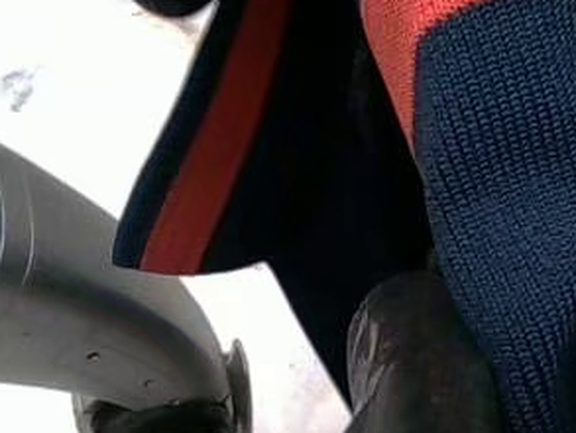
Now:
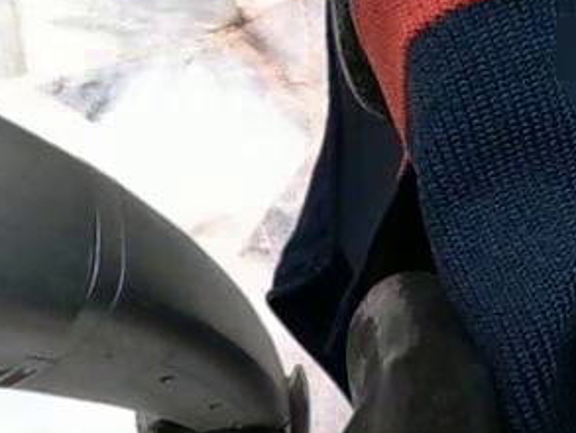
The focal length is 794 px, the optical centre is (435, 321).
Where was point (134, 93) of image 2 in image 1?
[60, 81]
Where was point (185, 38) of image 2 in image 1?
[109, 22]
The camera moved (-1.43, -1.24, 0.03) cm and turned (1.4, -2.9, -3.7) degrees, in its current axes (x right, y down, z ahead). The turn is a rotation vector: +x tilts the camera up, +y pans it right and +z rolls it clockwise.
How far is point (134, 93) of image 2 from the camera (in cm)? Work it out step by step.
In image 1: (60, 81)
Lens distortion: small
With the camera's turn undone = (60, 81) rotated by (-1.4, 2.9, 3.7) degrees = (126, 85)
Parallax in x = 126 - 134 = -8 px, too small to triangulate
Depth by eye ~ 113.3 cm
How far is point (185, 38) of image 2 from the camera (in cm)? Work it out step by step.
In image 1: (109, 22)
Lens distortion: small
With the camera's turn undone = (109, 22) rotated by (-1.4, 2.9, 3.7) degrees = (176, 31)
Parallax in x = 176 - 185 = -9 px, too small to triangulate
Depth by eye ~ 118.5 cm
